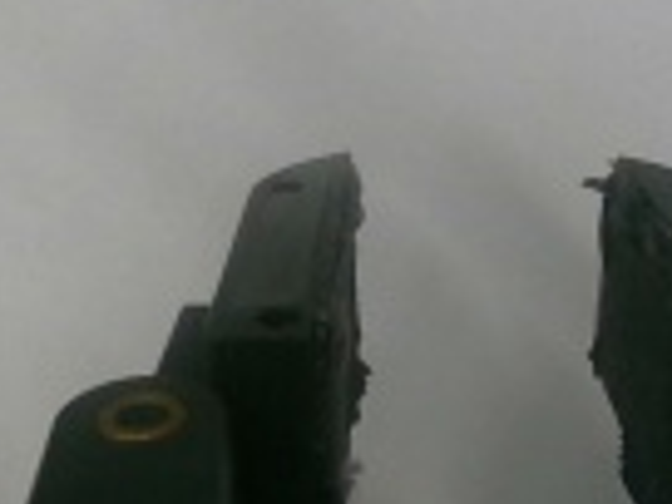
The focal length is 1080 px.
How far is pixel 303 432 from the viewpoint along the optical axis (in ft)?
0.254

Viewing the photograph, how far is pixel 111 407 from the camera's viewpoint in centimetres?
7.5

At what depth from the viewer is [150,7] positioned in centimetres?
17.5

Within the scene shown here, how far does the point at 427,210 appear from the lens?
0.532ft

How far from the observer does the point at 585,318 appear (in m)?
0.156

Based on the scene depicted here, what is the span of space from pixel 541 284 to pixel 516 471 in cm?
2.8

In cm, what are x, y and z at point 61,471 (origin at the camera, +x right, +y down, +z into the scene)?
(-1.7, 1.4, 6.8)

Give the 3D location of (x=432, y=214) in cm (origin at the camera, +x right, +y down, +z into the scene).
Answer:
(1.5, -0.6, 16.2)

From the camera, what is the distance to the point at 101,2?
0.175 metres

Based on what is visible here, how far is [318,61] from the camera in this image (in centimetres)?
17.2

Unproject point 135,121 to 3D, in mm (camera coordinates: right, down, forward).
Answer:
(-31, -20, 167)

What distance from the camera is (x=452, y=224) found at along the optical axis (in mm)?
161

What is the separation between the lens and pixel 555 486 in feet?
0.482
